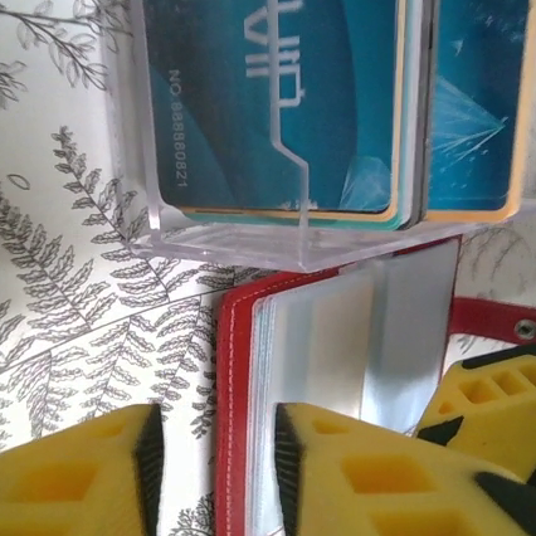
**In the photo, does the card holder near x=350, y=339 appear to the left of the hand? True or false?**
false

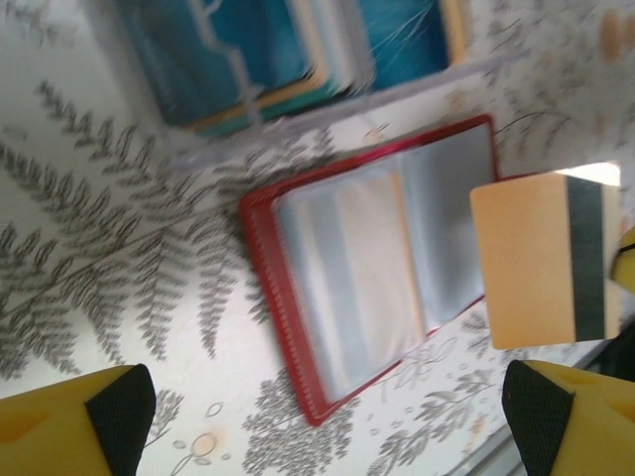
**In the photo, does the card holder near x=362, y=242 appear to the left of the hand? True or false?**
false

